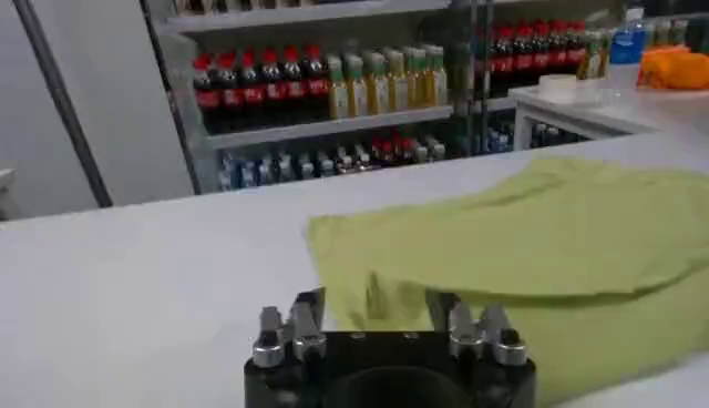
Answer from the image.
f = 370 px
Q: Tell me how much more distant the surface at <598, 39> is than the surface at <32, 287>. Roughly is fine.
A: 0.97 m.
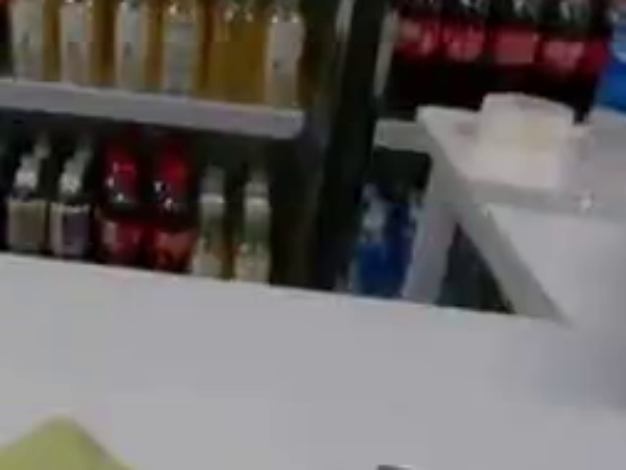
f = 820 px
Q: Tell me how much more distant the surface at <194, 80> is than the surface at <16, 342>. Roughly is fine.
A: 0.79 m.
